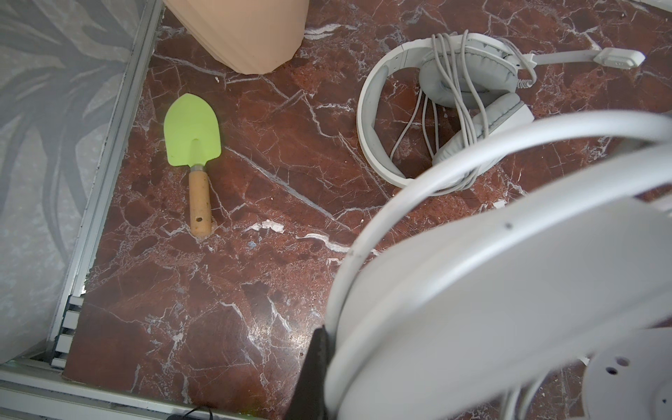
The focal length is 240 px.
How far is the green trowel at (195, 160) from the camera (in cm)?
32.7
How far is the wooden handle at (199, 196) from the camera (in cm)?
30.3
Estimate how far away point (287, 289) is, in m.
0.328
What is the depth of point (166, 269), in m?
0.321
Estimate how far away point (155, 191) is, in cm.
32.7
